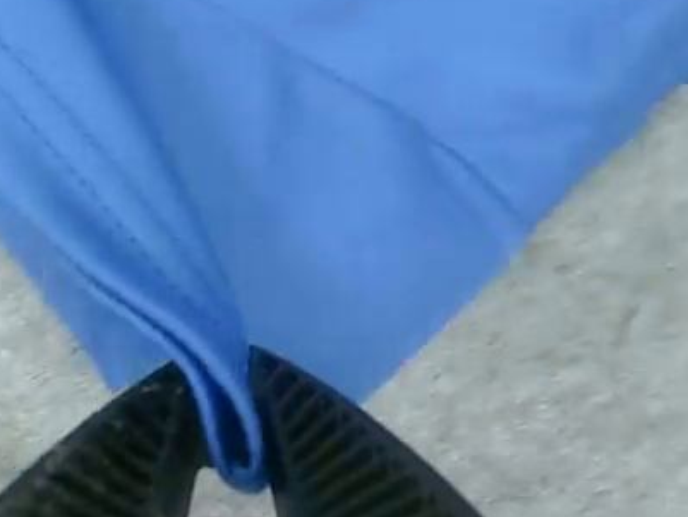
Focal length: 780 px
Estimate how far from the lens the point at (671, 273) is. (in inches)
10.6 inches

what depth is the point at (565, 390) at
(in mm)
278 millimeters

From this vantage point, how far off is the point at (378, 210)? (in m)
0.231 meters

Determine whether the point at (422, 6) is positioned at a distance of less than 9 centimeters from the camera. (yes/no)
no

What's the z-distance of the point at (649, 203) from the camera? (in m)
0.259 meters

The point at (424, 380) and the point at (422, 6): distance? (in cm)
12.1 centimeters

